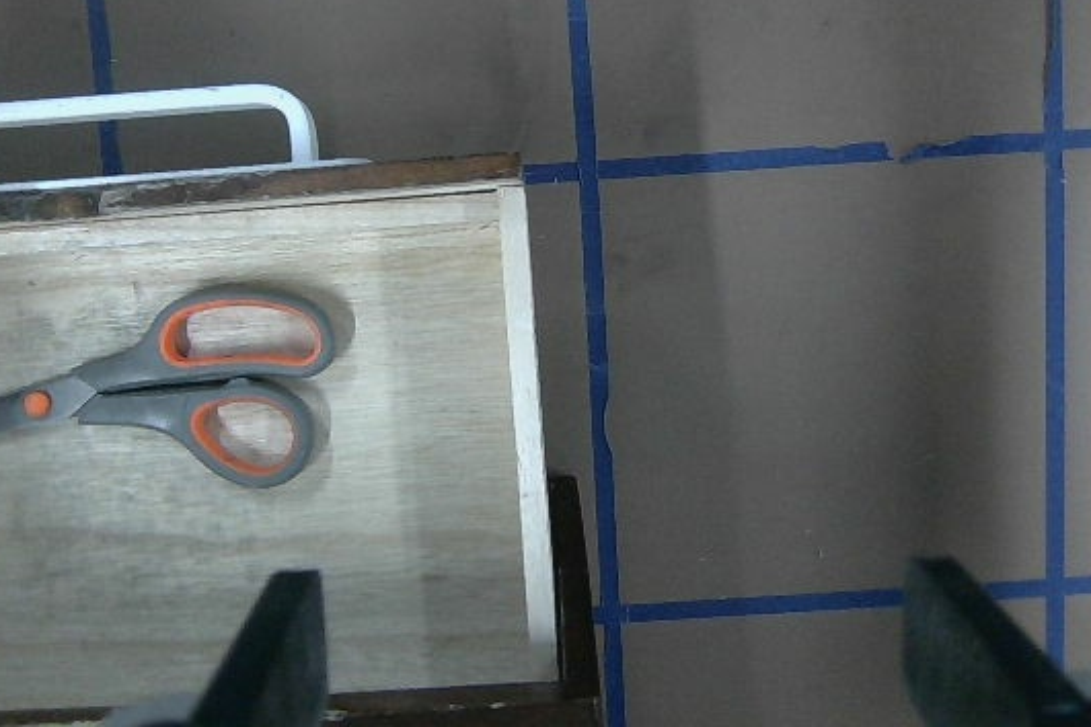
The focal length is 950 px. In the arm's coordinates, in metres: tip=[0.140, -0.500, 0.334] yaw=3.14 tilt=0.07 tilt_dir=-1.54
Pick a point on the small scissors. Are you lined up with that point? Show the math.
Small scissors: at (177, 387)
Spot straight below the gripper: (568, 324)
Offset right in the picture ≈ -0.156 m
Offset up in the picture ≈ -0.005 m
Picture right, in the arm's axes = (cos(yaw), sin(yaw)) = (cos(3.14), sin(3.14)) = (-1.000, 0.002)
Picture up, in the arm's axes = (-sin(yaw), cos(yaw)) = (-0.002, -1.000)
Move = offset right × picture right + offset up × picture up = -0.156 × (-1.000, 0.002) + (-0.005) × (-0.002, -1.000) = (0.156, 0.005) m
Target = tip + move = (0.140, -0.500) + (0.156, 0.005) = (0.296, -0.495) m
Distance to move = √(0.156² + 0.005²) = 0.156 m
Lined up (within 0.02 m)? 0.156 ≥ 0.02, so no
